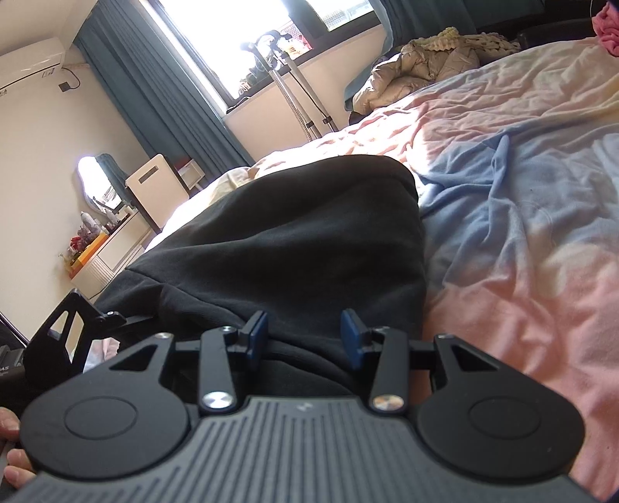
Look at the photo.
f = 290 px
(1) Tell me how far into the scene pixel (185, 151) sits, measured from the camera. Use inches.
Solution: 77.3 inches
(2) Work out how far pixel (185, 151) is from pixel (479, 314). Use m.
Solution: 2.204 meters
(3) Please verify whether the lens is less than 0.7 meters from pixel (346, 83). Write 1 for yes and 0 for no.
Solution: 0
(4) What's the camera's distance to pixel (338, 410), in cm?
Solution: 5.3 centimeters
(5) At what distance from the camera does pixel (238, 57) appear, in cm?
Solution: 171.0 centimeters
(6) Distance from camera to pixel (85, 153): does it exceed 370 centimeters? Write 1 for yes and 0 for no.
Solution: 0
